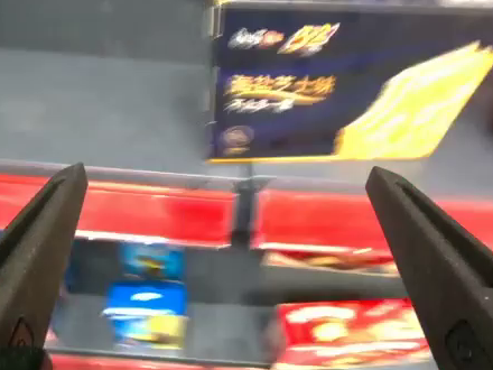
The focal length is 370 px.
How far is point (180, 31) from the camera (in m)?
0.357
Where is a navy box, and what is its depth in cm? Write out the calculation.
Pixel: (351, 71)
Edge pixels: (214, 73), (485, 73)
Size in pixels = 485 − 214 = 271 px
True size ≈ 14.8 cm
Distance from the camera = focal length × true size ÷ size in pixels = 370 × 14.8 ÷ 271 = 20.2 cm
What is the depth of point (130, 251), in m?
0.549
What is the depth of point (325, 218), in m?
0.241
